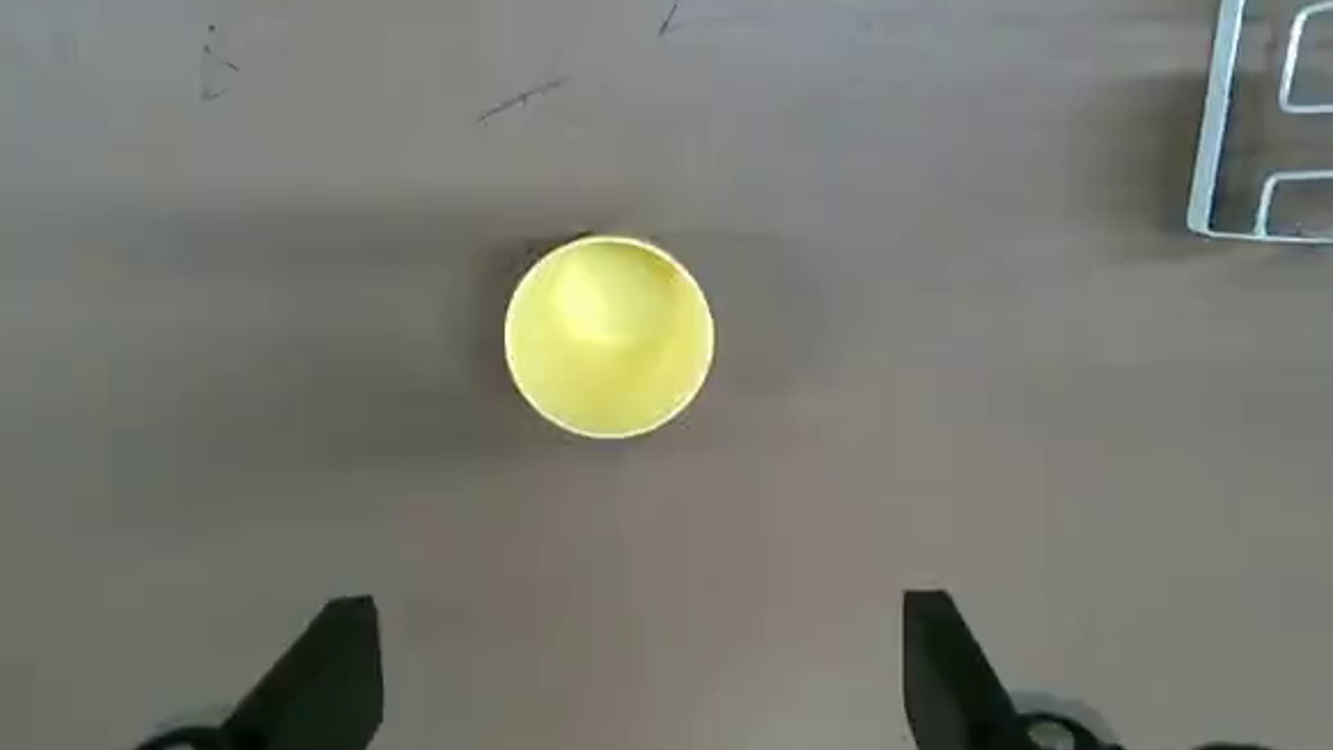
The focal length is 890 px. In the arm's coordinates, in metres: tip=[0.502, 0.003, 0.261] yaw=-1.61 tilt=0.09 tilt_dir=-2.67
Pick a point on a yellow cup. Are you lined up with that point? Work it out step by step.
Yellow cup: at (609, 336)
Going straight down, the gripper lands at: (656, 315)
Gap right in the image ~ -0.021 m
Gap up in the image ~ -0.010 m
Image right, in the arm's axes = (cos(yaw), sin(yaw)) = (cos(-1.61), sin(-1.61)) = (-0.039, -0.999)
Image up, in the arm's axes = (-sin(yaw), cos(yaw)) = (0.999, -0.039)
Move = gap right * image right + gap up * image up = -0.021 * (-0.039, -0.999) + (-0.010) * (0.999, -0.039) = (-0.009, 0.021) m
New position = tip + move = (0.502, 0.003) + (-0.009, 0.021) = (0.493, 0.024) m
Length of the move = sqrt((-0.009)**2 + 0.021**2) = 0.023 m
Lined up (within 0.02 m)? 0.023 >= 0.02, so no
